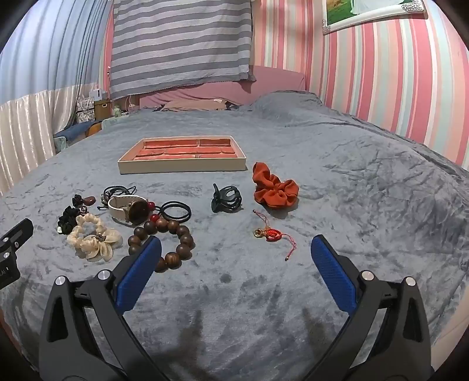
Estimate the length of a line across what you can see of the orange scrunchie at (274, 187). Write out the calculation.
Real span ≈ 9.0 cm
Edges: (252, 177), (295, 203)
Span in pixels = √((295 − 252)² + (203 − 177)²) = 50 px
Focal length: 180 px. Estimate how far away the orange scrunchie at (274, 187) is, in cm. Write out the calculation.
Depth = focal length × real span / span in pixels = 180 × 9.0 / 50 = 32.4 cm
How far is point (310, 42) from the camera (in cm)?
154.8
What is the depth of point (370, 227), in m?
0.270
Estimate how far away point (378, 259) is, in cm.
20.5
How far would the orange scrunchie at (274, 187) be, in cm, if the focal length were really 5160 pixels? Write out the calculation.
Depth = focal length × real span / span in pixels = 5160 × 9.0 / 50 = 928.8 cm
